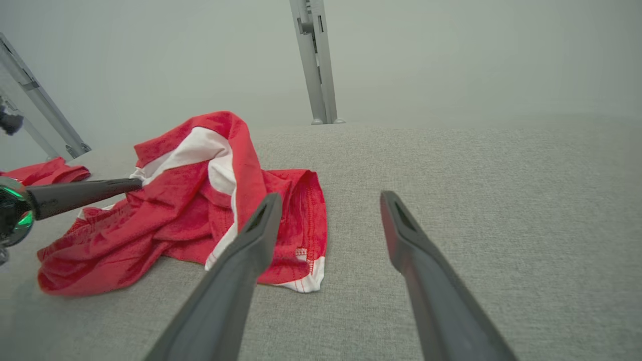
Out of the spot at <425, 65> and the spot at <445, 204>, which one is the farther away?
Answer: the spot at <425, 65>
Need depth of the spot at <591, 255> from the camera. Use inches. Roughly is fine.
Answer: approx. 7 in
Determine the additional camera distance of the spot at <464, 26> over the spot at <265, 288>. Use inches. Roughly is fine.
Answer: approx. 13 in
